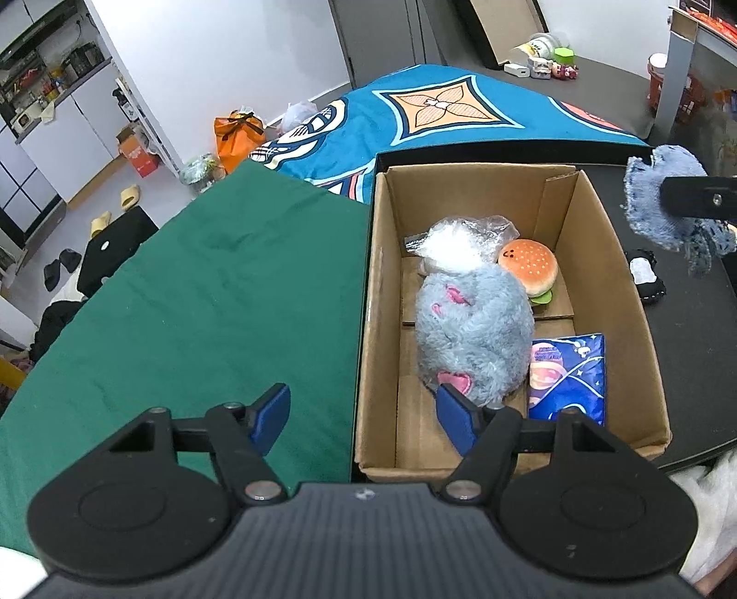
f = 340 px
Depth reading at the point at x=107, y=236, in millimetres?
889 mm

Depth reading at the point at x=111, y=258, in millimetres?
817 mm

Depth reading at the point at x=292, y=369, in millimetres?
277 mm

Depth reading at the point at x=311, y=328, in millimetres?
295 mm

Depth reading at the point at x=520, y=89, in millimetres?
425 mm

